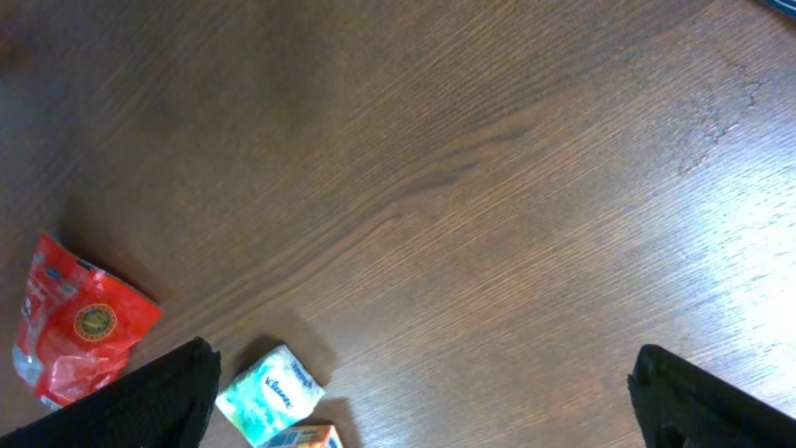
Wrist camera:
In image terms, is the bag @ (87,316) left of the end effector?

Yep

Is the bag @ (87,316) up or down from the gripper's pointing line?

down

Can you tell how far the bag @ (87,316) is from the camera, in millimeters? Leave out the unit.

341

